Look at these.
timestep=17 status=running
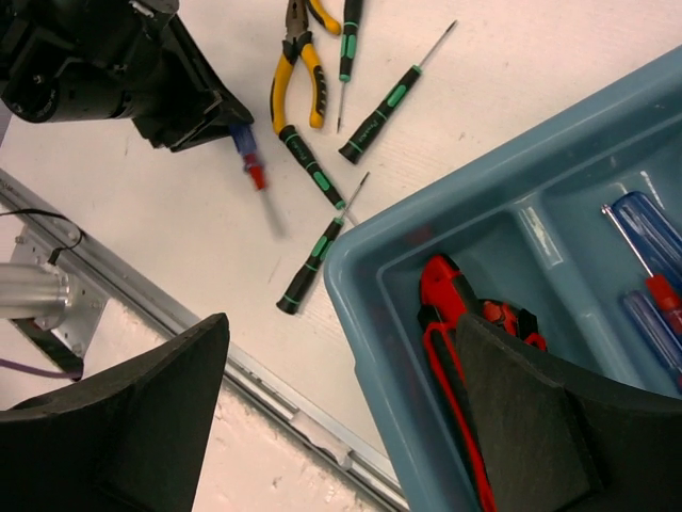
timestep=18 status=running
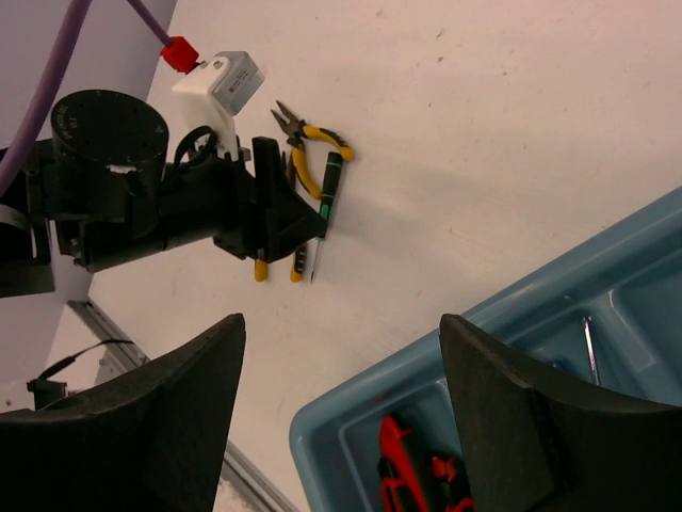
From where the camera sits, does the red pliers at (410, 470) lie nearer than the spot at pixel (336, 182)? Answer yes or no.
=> Yes.
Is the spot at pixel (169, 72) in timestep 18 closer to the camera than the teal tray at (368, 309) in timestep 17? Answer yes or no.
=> No.
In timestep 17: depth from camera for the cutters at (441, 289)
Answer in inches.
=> ~11.8 inches.
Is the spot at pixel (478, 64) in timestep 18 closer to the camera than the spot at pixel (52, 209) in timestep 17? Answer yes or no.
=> Yes.
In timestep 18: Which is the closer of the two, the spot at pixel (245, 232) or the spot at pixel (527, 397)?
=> The spot at pixel (527, 397).
